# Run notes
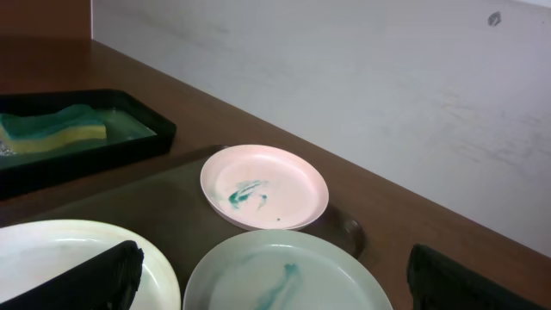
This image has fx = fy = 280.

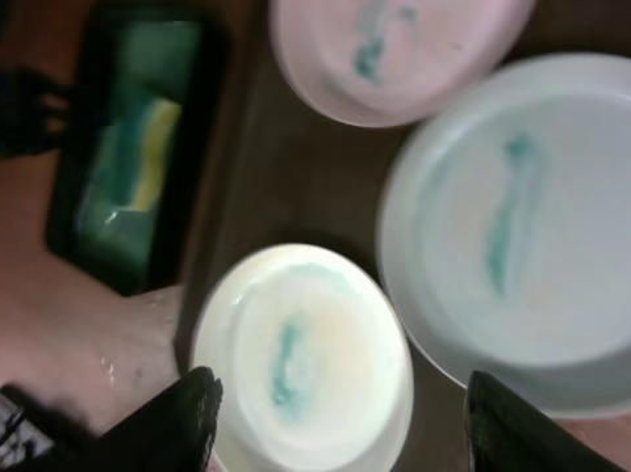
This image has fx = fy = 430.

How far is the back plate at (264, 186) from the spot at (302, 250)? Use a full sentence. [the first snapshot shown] The real-world distance between the back plate at (264, 186) and the spot at (302, 250) is approximately 12.9 cm.
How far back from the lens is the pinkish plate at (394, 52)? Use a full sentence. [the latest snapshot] The pinkish plate at (394, 52) has a depth from the camera of 29.7 cm.
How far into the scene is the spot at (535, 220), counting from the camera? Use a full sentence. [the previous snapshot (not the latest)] The distance from the camera to the spot at (535, 220) comes out to 50.5 cm.
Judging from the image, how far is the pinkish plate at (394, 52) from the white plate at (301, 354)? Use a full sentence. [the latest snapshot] The pinkish plate at (394, 52) and the white plate at (301, 354) sit about 23.4 cm from each other.
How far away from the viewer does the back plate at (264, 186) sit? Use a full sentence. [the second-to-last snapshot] From where the picture was taken, the back plate at (264, 186) is about 43.0 cm away.
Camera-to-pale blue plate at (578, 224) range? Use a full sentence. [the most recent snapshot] The scene depth at the pale blue plate at (578, 224) is 23.5 cm.
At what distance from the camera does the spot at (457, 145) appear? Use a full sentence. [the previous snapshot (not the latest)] Along the camera's viewing axis, the spot at (457, 145) is 52.9 cm out.
